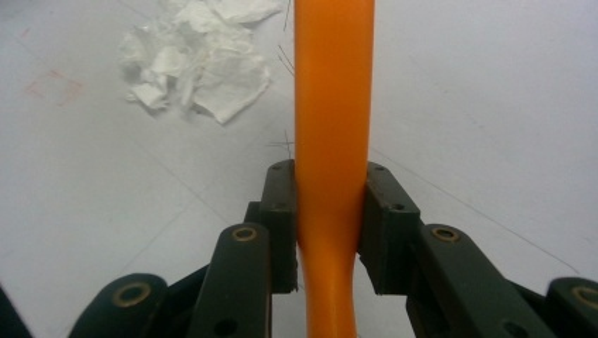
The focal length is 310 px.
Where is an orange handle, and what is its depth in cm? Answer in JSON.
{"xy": [333, 21], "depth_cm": 7.9}
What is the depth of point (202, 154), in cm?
20.4
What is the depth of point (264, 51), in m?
0.243
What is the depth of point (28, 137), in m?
0.225
